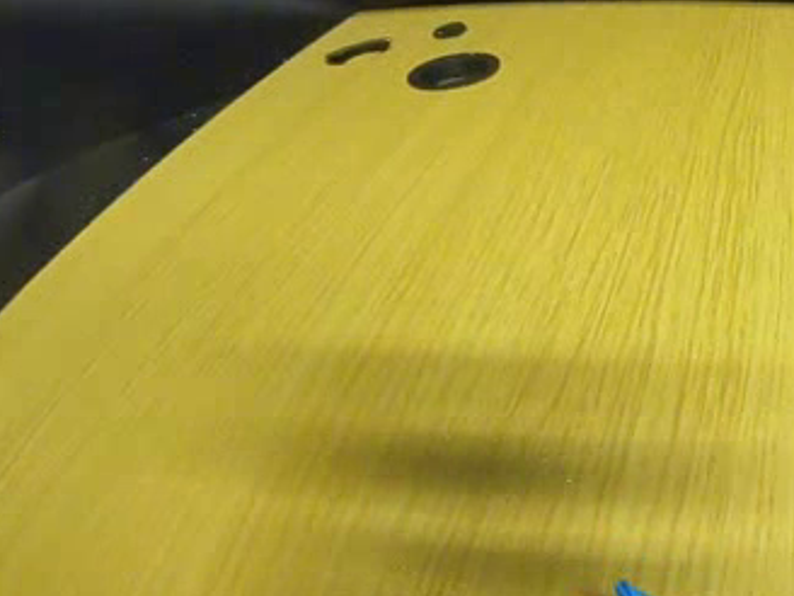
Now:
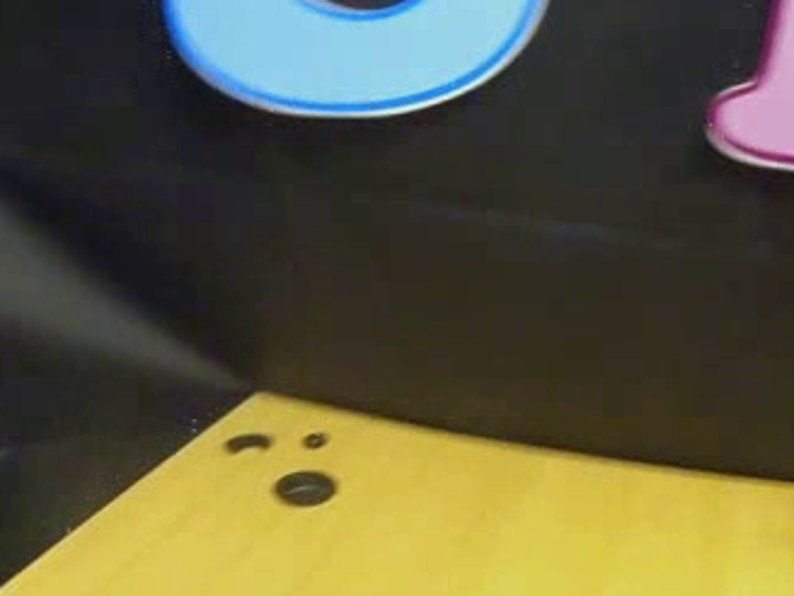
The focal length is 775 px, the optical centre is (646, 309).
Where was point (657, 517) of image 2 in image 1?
out of view
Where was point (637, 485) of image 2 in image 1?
out of view
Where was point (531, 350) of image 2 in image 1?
out of view
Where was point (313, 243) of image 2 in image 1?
out of view
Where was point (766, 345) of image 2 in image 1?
out of view
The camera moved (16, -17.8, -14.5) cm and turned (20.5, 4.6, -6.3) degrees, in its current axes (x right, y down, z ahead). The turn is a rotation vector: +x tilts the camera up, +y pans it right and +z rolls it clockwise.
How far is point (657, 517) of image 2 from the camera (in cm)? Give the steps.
Match in image 1: out of view, so can't triangulate
Depth: about 60.4 cm
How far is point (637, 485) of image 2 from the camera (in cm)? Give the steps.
Match in image 1: out of view, so can't triangulate
Depth: about 64.3 cm
